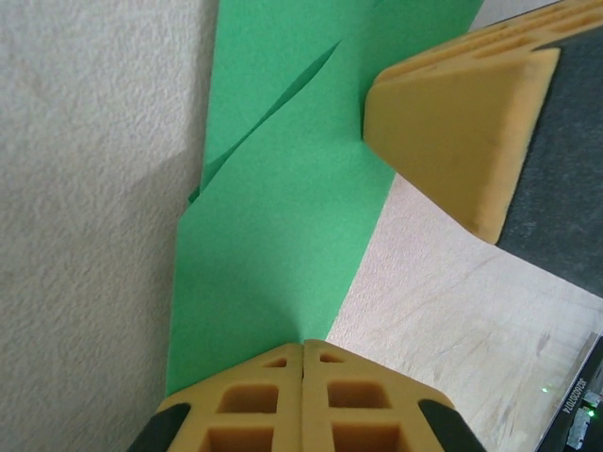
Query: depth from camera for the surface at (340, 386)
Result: 7.2 centimeters
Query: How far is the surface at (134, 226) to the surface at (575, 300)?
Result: 33.3 centimeters
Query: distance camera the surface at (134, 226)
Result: 6.3 centimeters
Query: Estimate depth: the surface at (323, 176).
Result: 8.4 centimeters
